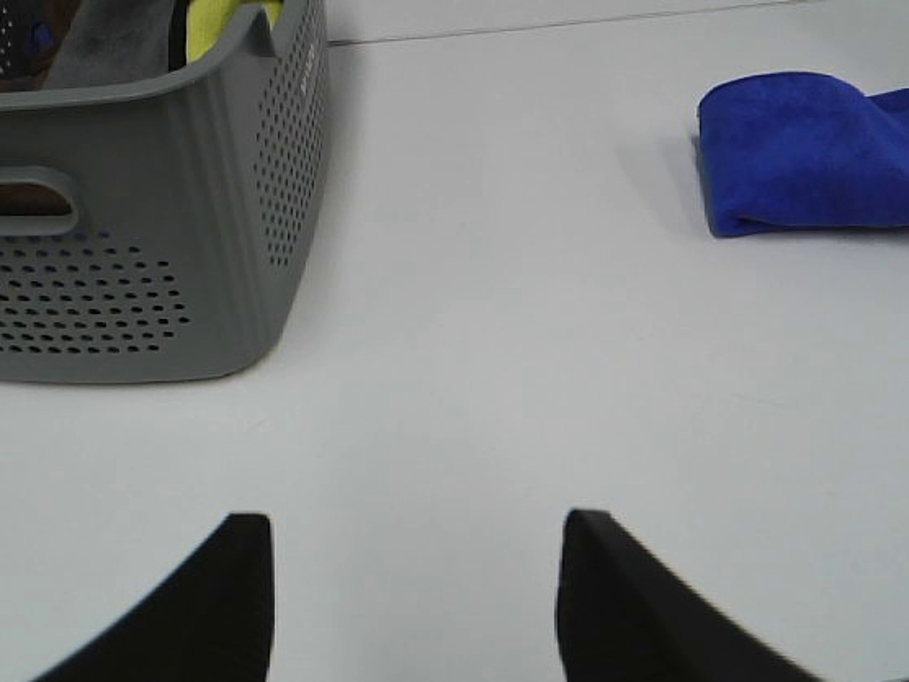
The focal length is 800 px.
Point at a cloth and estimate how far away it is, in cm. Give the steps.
Pixel: (800, 151)
Edges: (817, 74), (826, 226)
Span in pixels = sqrt((826 - 817)**2 + (226 - 74)**2) = 152 px
True span ~ 9.6 cm
Depth = focal length * true span / span in pixels = 800 * 9.6 / 152 = 50.5 cm
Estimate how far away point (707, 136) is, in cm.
54.9
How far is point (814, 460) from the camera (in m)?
0.420
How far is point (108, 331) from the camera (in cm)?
42.1
